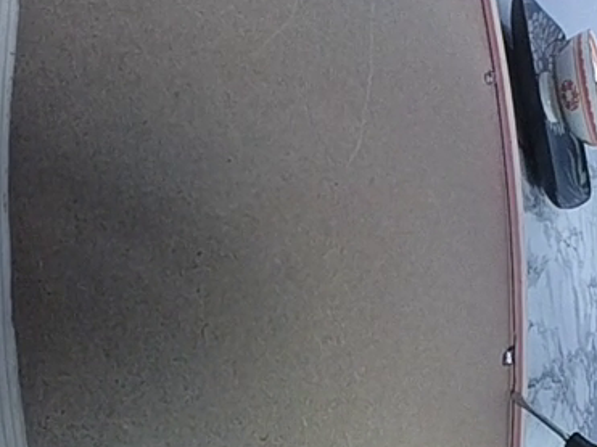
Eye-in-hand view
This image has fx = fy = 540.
camera distance: the point at [123, 0] less than the point at [385, 32]?
a) No b) Yes
b)
Next, the distance between the point at [536, 338] and the point at [378, 137].
a) 29.0 centimeters b) 62.7 centimeters
a)
How far off is the point at [378, 137] from whoever took this picture?
a) 21.4 centimeters b) 10.1 centimeters
a)
Straight-line distance, the point at [346, 203] to the point at [285, 396]?
a) 7.1 centimeters b) 10.9 centimeters c) 4.6 centimeters
a)
